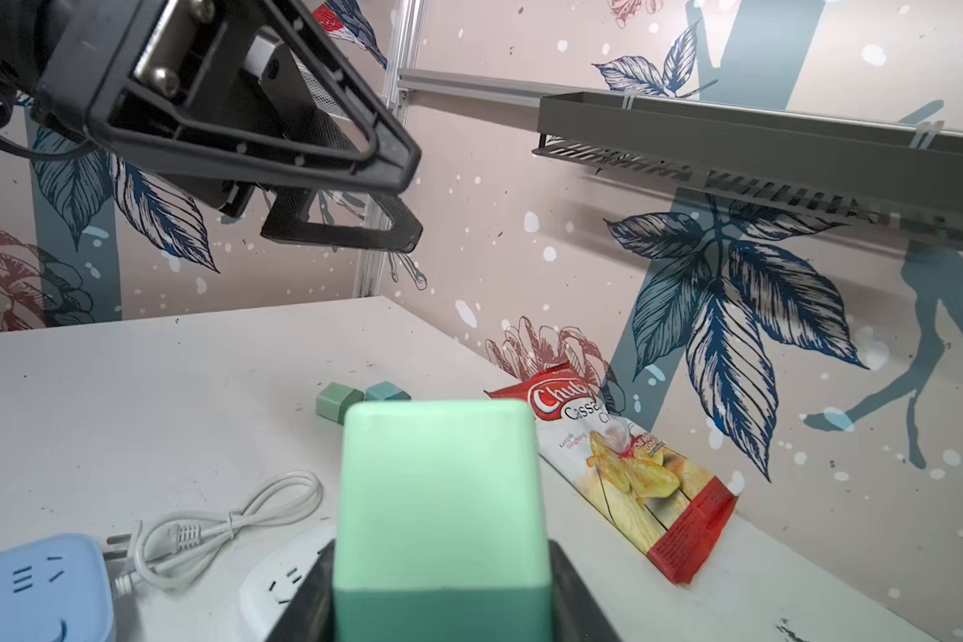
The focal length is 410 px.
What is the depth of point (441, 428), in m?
0.080
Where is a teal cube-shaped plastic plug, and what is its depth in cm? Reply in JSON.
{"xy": [442, 567], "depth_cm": 7.4}
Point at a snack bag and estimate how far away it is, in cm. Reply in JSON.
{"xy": [663, 500], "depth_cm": 46.1}
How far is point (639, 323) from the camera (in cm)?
60.8
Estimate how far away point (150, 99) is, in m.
0.111
